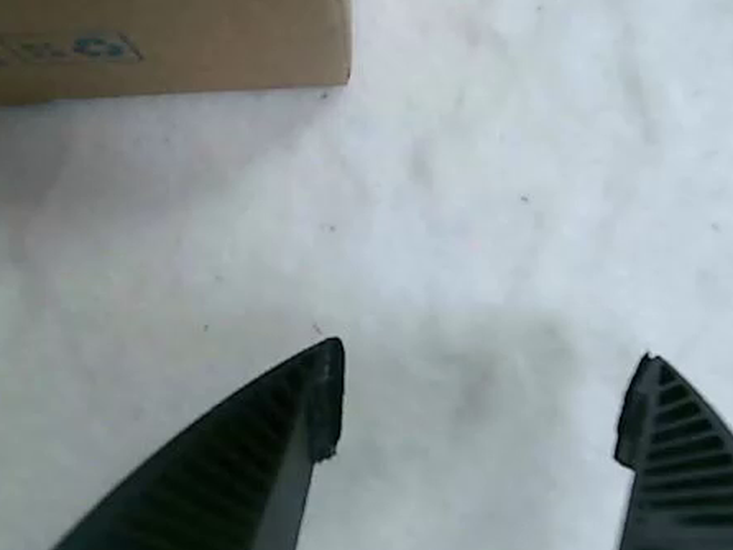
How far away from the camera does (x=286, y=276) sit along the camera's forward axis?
0.547 ft

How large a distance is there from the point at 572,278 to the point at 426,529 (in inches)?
2.54

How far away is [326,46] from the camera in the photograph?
0.466ft

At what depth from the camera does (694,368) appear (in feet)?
0.534

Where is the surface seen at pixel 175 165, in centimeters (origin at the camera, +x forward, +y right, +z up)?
(17.0, -4.3, 2.5)

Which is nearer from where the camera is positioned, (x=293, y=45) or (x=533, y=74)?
(x=293, y=45)

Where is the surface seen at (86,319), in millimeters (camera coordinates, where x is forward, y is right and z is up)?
(166, -62, -10)

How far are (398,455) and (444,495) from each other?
1.3 cm

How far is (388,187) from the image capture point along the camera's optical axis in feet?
0.555

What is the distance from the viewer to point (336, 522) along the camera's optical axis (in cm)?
16.0

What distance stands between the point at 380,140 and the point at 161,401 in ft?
0.249

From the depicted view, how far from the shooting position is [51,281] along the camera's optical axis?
6.60 inches

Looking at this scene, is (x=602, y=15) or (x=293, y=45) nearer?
(x=293, y=45)

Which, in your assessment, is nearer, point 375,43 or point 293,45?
point 293,45

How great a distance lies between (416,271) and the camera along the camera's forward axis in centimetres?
16.7

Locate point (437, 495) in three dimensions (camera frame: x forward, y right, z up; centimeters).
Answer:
(16.1, 1.6, -4.8)

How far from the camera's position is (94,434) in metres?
0.162

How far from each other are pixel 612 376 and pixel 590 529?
33mm

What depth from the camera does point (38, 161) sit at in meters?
0.171

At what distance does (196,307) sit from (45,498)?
5.1 cm
